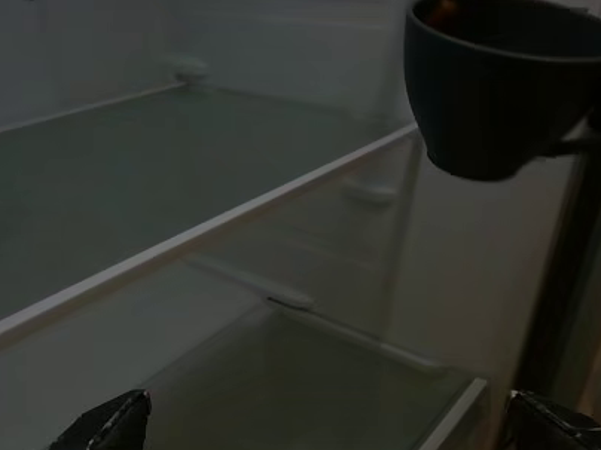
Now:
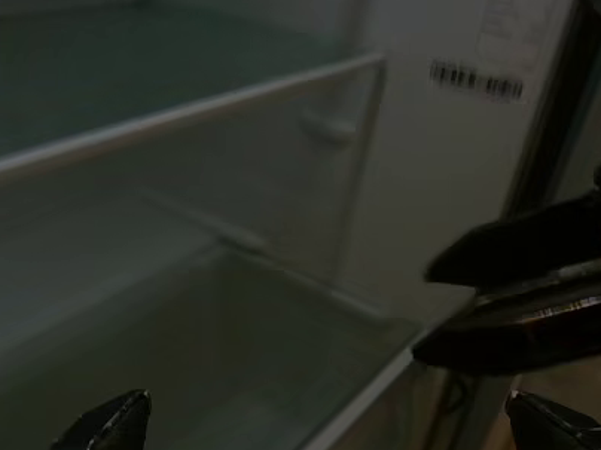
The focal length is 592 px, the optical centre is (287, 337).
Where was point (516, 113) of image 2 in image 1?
[553, 169]
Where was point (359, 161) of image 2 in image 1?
[401, 220]
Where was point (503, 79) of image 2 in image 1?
hidden
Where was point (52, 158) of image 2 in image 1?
[135, 266]
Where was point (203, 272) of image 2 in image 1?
[255, 333]
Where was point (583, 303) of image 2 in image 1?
moved
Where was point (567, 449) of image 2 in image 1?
on the gripper
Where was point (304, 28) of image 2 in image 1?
[340, 103]
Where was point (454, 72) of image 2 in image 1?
hidden
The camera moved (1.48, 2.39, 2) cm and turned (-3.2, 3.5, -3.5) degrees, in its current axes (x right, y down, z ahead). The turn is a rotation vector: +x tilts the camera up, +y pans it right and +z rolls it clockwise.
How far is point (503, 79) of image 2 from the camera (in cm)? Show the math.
Same point in image 1: hidden, so can't triangulate
Estimated depth: about 42.6 cm
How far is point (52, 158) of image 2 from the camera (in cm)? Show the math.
Same point in image 1: (135, 266)
Lens distortion: small
Without the rotation = (135, 266) rotated by (3.2, -3.5, 3.5) degrees = (100, 220)
Parallax in y = 220 - 158 = 62 px
Pixels from centre = 220 - 337 = -117 px
Depth = (focal length * move down - pixels from centre * move ahead) / parallax = (592 * 2.39 - (-117) * 2) / 62 = (1414.88 - (-234)) / 62 = 1648.88 / 62 = 26.6 cm
